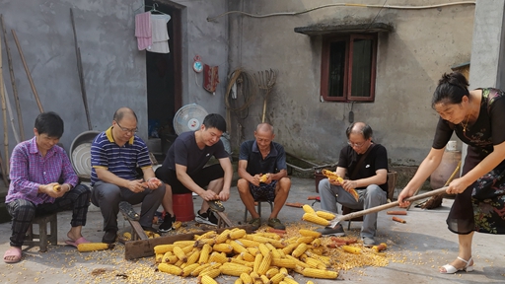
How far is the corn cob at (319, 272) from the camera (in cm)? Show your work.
Endpoints: (294, 270), (338, 275)
Actual size ~ 27.5 cm
Size in pixels = sqrt((338 - 294)**2 + (275 - 270)**2) = 44 px
Focal length ~ 470 px
Distance = focal length * actual size / size in pixels = 470 * 27.5 / 44 = 293.8 cm
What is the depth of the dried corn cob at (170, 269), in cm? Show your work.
Endpoints: (157, 265), (183, 272)
Actual size ~ 16.4 cm
Size in pixels = sqrt((183 - 157)**2 + (272 - 265)**2) = 27 px
Distance = focal length * actual size / size in pixels = 470 * 16.4 / 27 = 285.5 cm
